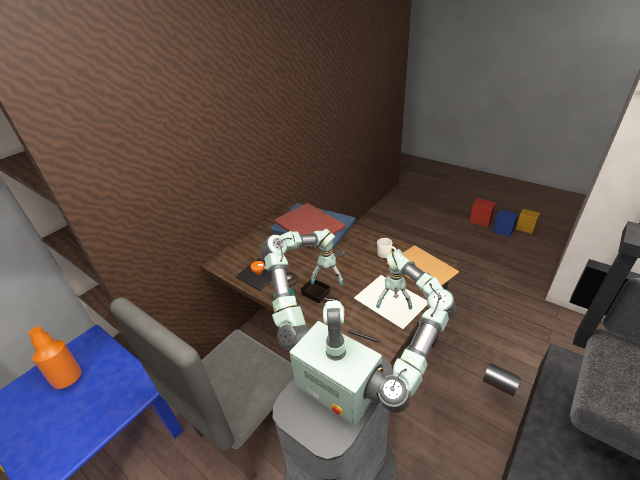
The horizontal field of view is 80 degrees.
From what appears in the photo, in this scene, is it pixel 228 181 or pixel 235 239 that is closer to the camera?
pixel 228 181

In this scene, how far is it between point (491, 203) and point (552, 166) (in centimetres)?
107.2

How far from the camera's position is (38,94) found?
1.418 metres

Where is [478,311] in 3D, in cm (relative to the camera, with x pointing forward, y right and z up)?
(287.4, 120.2, -54.2)

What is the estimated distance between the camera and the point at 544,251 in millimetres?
3363

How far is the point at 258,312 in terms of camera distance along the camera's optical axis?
3010 mm

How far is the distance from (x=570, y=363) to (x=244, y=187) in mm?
2078

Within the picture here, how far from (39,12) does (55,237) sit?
1.360 metres

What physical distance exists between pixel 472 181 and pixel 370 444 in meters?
3.637

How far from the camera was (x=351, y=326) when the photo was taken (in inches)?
75.13

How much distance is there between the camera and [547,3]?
11.157 feet

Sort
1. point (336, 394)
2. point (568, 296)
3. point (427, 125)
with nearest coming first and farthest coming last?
point (336, 394) < point (568, 296) < point (427, 125)

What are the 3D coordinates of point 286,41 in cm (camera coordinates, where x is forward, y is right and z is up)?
(232.9, -20.6, 122.0)

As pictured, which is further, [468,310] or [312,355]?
[468,310]

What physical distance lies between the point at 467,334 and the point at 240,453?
172.5cm

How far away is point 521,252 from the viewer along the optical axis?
337.2cm

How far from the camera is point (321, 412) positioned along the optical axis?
4.396 ft

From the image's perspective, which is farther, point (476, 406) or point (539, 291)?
point (539, 291)

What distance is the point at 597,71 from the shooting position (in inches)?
135.42

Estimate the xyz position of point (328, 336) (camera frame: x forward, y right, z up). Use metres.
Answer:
(1.250, 0.028, -0.318)

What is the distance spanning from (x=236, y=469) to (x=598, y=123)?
423.3cm

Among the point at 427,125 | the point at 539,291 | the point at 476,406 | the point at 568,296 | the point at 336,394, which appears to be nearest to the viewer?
the point at 336,394

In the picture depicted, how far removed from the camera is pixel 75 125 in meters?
1.551
